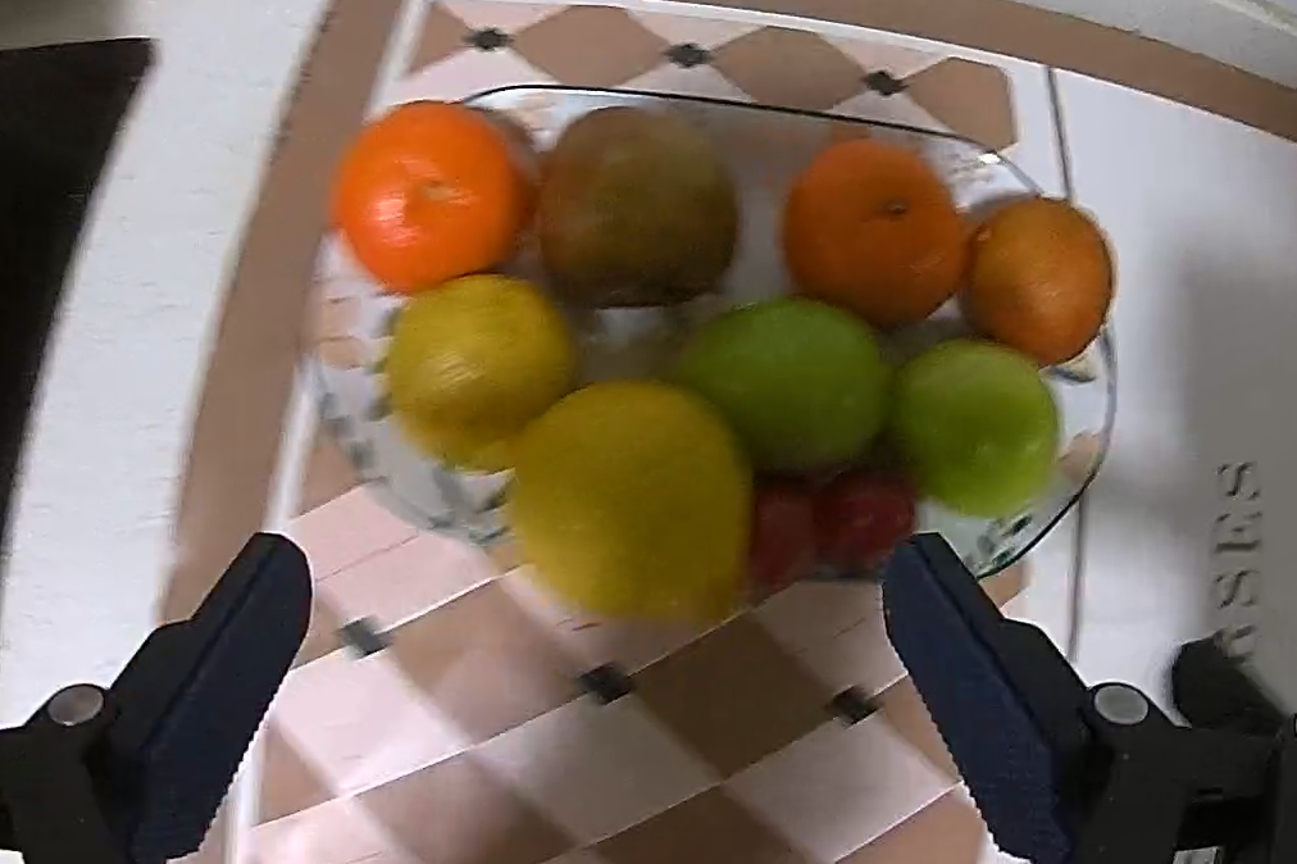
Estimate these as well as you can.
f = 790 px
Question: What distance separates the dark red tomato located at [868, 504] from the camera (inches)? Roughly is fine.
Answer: That's 8 in.

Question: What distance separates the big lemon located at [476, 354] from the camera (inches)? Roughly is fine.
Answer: That's 8 in.

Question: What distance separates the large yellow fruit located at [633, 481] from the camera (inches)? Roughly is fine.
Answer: That's 7 in.

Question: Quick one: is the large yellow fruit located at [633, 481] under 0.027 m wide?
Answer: no

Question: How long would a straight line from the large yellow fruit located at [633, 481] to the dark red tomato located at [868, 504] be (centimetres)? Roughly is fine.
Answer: Best guess: 8 cm.

